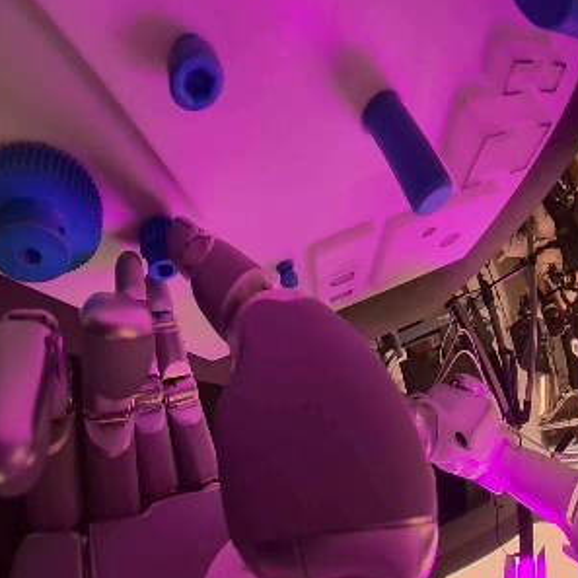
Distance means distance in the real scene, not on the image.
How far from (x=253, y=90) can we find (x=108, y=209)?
7.6 cm

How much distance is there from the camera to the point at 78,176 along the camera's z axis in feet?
0.24

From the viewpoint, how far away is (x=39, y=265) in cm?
7.4

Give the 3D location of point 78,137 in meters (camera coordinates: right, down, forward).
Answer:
(-0.070, -0.047, 0.068)

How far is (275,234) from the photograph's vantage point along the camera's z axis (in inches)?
6.38

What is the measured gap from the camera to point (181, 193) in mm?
112

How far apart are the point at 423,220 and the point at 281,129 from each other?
15.0 cm

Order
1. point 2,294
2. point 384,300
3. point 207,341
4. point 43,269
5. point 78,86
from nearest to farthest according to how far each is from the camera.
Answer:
point 78,86
point 43,269
point 2,294
point 207,341
point 384,300

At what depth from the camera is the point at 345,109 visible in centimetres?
9.3

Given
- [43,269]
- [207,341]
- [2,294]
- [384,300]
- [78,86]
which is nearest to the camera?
[78,86]

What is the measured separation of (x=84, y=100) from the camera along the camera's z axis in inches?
2.37

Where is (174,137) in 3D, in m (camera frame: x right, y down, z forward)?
(-0.035, -0.041, 0.076)

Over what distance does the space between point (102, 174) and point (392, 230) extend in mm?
194

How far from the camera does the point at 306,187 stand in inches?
5.12

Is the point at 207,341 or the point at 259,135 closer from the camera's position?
the point at 259,135

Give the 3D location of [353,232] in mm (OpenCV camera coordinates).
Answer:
(47, -33, 192)

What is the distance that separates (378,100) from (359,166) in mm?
34

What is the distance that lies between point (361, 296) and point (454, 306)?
51.0cm

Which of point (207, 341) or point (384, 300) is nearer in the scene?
point (207, 341)

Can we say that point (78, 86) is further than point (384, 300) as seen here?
No

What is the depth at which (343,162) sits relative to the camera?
0.12m

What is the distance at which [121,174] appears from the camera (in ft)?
0.29

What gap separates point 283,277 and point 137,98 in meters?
0.14
